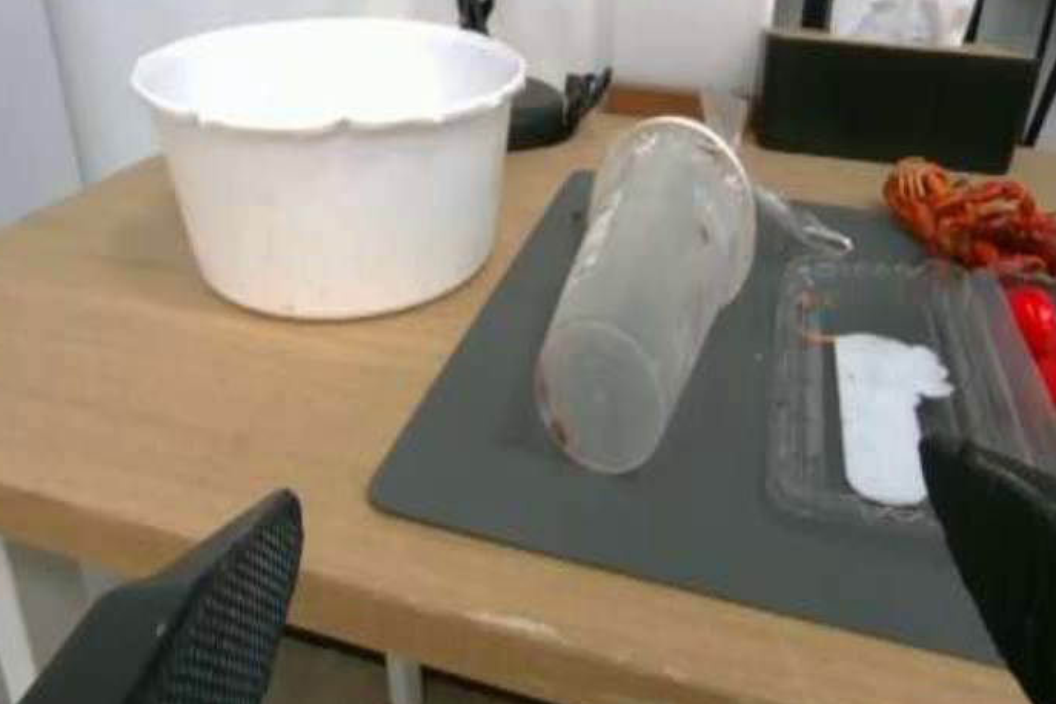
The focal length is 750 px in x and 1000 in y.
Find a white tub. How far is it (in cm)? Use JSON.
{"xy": [331, 143], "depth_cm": 36.2}
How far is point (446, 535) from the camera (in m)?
0.292
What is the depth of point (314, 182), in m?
0.371
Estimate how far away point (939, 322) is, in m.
0.410
